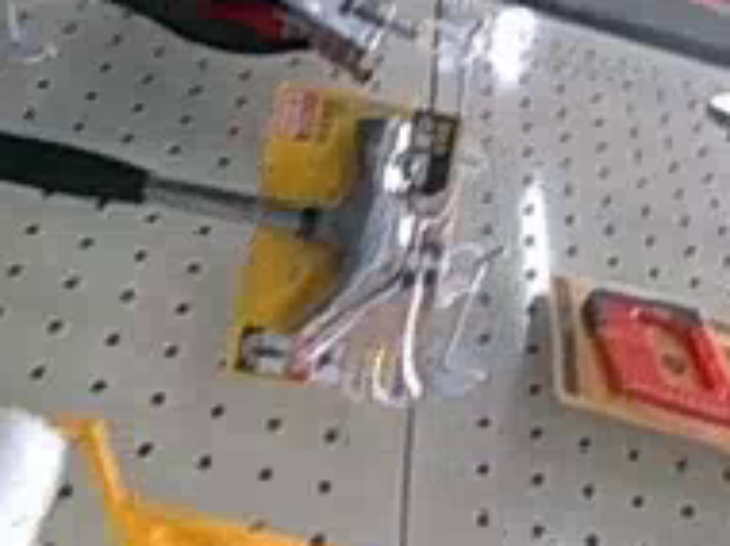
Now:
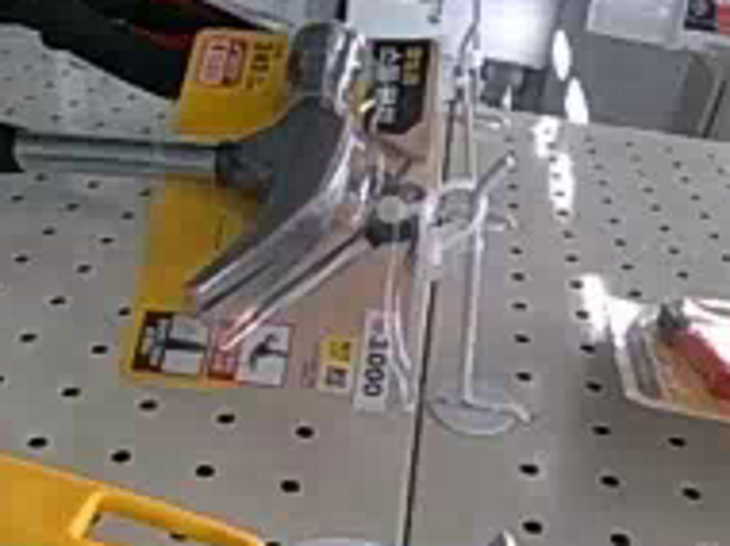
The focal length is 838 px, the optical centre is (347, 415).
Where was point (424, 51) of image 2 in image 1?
[452, 127]
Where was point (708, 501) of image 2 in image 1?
[594, 451]
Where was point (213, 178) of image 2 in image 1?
[295, 232]
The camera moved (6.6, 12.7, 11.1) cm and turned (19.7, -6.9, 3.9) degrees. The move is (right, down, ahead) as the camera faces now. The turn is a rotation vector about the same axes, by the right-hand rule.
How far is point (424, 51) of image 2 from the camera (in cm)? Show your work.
Same point in image 1: (452, 127)
Lens distortion: small
Without the rotation = (452, 127) rotated by (-19.7, 6.9, -3.9) degrees = (539, 414)
Shift in y = 414 − 51 = 363 px
Pixels from centre = 414 − 415 = -1 px
Depth = (focal length × move down − pixels from centre × move ahead) ÷ shift = (838 × 12.7 − (-1) × 11.1) ÷ 363 = (10642.6 − (-11.1)) ÷ 363 = 10653.7 ÷ 363 = 29.3 cm
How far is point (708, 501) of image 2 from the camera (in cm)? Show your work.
Same point in image 1: (594, 451)
Lens distortion: small
Without the rotation = (594, 451) rotated by (-19.7, 6.9, -3.9) degrees = (746, 742)
Shift in y = 742 − 501 = 241 px
Pixels from centre = 742 − 415 = 327 px
Depth = (focal length × move down − pixels from centre × move ahead) ÷ shift = (838 × 12.7 − 327 × 11.1) ÷ 241 = (10642.6 − 3629.7) ÷ 241 = 7012.9 ÷ 241 = 29.1 cm
